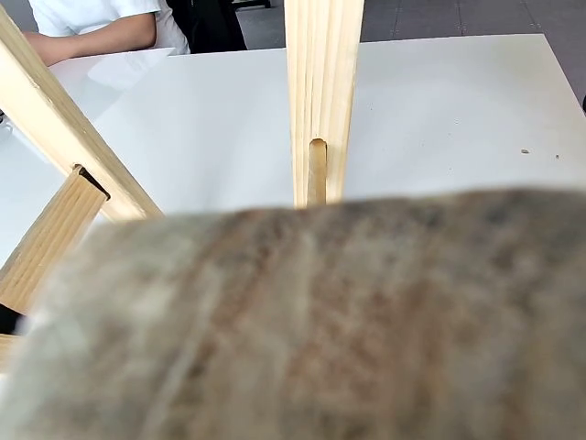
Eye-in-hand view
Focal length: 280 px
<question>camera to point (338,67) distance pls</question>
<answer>7.7 cm</answer>
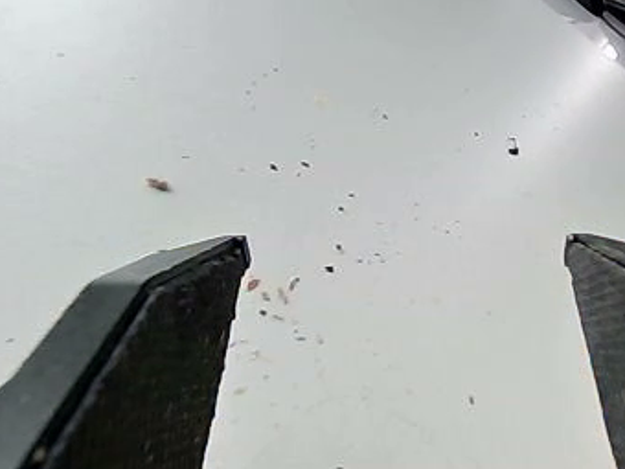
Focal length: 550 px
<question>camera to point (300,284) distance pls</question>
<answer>14.2 cm</answer>
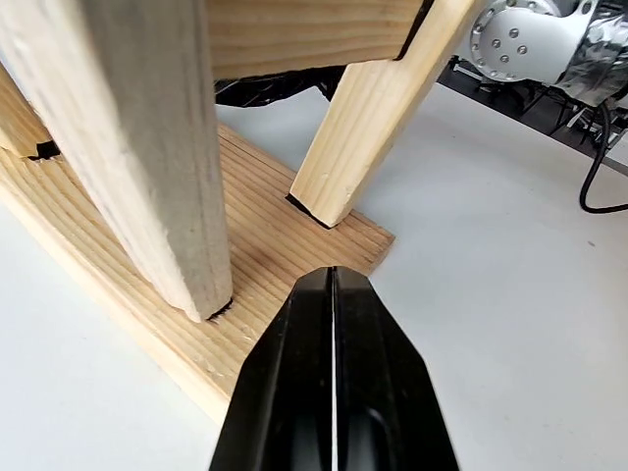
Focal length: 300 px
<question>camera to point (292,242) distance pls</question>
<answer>17.8 cm</answer>
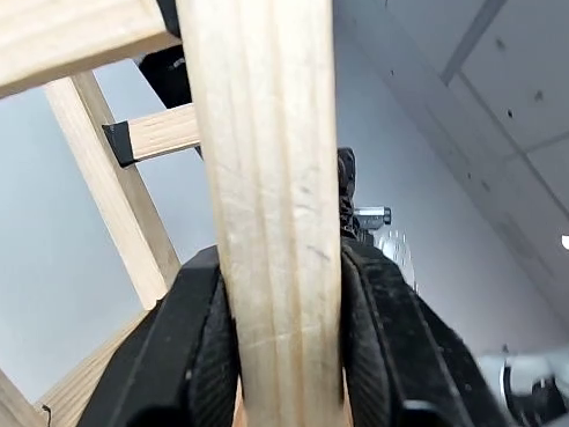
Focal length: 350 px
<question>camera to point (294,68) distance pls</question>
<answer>6.1 cm</answer>
